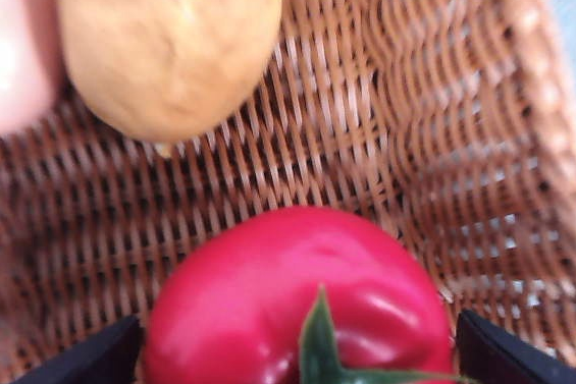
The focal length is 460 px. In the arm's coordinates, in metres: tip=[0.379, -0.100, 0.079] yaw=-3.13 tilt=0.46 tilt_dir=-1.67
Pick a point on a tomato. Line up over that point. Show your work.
Tomato: at (294, 337)
Spot straight below the gripper: (304, 325)
Offset right in the image ≈ -0.003 m
Offset up in the image ≈ 0.002 m
Image right, in the arm's axes = (cos(yaw), sin(yaw)) = (cos(-3.13), sin(-3.13)) = (-1.000, -0.012)
Image up, in the arm's axes = (-sin(yaw), cos(yaw)) = (0.012, -1.000)
Move = offset right × image right + offset up × image up = -0.003 × (-1.000, -0.012) + 0.002 × (0.012, -1.000) = (0.003, -0.002) m
Target = tip + move = (0.379, -0.100) + (0.003, -0.002) = (0.382, -0.102) m
Distance to move = √(0.003² + (-0.002)²) = 0.004 m
Lined up already (within 0.02 m)? 0.004 < 0.02, so yes
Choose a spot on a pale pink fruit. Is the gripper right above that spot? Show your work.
Pale pink fruit: at (2, 52)
Spot straight below the gripper: (304, 325)
Offset right in the image ≈ -0.080 m
Offset up in the image ≈ 0.074 m
Image right, in the arm's axes = (cos(yaw), sin(yaw)) = (cos(-3.13), sin(-3.13)) = (-1.000, -0.012)
Image up, in the arm's axes = (-sin(yaw), cos(yaw)) = (0.012, -1.000)
Move = offset right × image right + offset up × image up = -0.080 × (-1.000, -0.012) + 0.074 × (0.012, -1.000) = (0.081, -0.073) m
Target = tip + move = (0.379, -0.100) + (0.081, -0.073) = (0.460, -0.173) m
Distance to move = √(0.081² + (-0.073)²) = 0.109 m
Lined up (within 0.02 m)? 0.109 ≥ 0.02, so no
